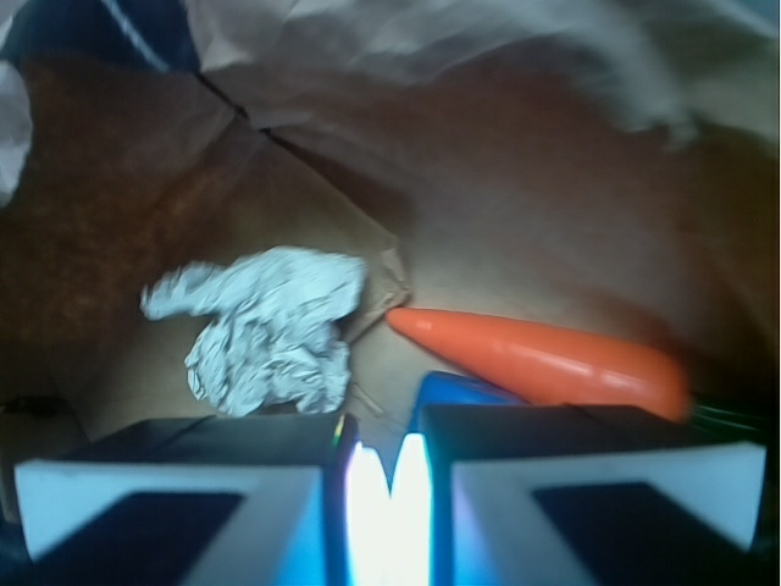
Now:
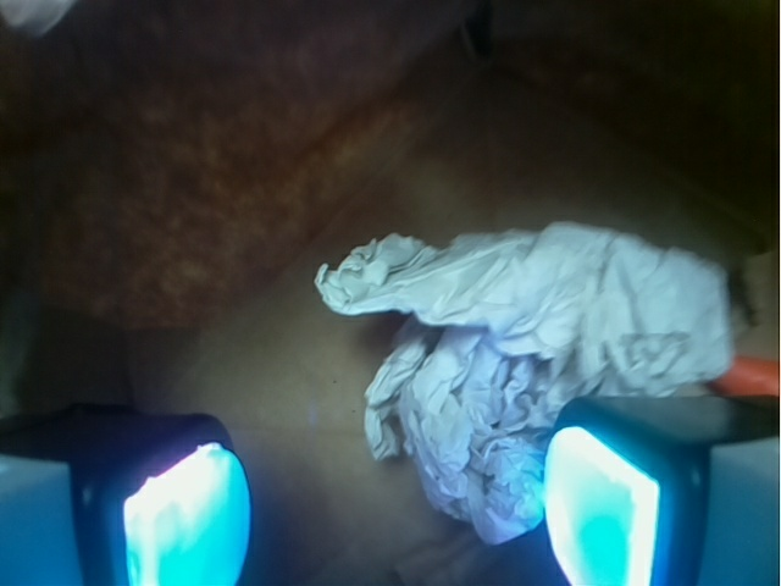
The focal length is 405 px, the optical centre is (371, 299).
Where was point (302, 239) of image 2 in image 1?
[158, 268]
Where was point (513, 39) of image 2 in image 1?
[270, 125]
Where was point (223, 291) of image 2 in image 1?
[109, 310]
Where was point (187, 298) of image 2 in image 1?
[83, 318]
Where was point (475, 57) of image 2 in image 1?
[254, 135]
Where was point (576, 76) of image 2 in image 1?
[314, 143]
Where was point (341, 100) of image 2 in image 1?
[163, 178]
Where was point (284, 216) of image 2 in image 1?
[143, 254]
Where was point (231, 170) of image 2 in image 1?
[98, 232]
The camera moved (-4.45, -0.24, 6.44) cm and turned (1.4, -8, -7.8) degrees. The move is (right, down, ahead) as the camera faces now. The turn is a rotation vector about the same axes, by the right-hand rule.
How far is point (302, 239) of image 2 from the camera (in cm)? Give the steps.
Same point in image 1: (158, 268)
Lens distortion: small
Corrected for the turn = (158, 268) rotated by (-1.4, 8, 7.8) degrees = (231, 256)
Parallax in x = 231 - 302 = -71 px
Pixels from centre = 231 - 371 = -140 px
Depth = (focal length * move right - pixels from centre * move ahead) / parallax = (405 * (-4.45) - (-140) * 6.44) / (-71) = (-1802.25 - (-901.6)) / (-71) = -900.65 / (-71) = 12.7 cm
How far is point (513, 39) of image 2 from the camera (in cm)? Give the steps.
Same point in image 1: (270, 125)
Lens distortion: too large to triangulate
Depth ≈ 9.9 cm
